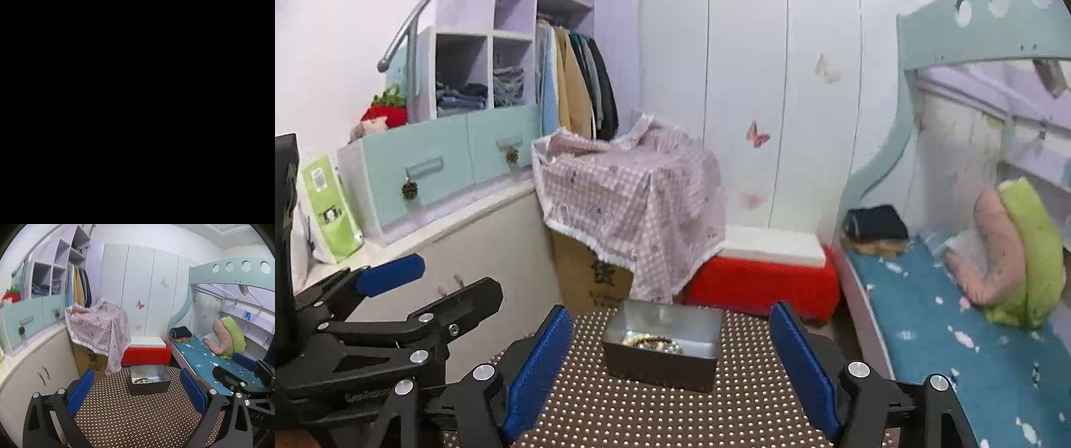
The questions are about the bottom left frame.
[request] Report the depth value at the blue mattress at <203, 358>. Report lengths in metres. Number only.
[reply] 1.131
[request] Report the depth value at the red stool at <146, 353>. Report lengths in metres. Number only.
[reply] 1.460
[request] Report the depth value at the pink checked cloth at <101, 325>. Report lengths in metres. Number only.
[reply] 0.833
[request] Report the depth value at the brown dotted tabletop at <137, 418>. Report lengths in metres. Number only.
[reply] 0.262
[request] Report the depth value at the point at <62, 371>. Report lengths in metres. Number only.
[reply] 0.719
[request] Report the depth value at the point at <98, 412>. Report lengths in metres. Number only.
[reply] 0.263
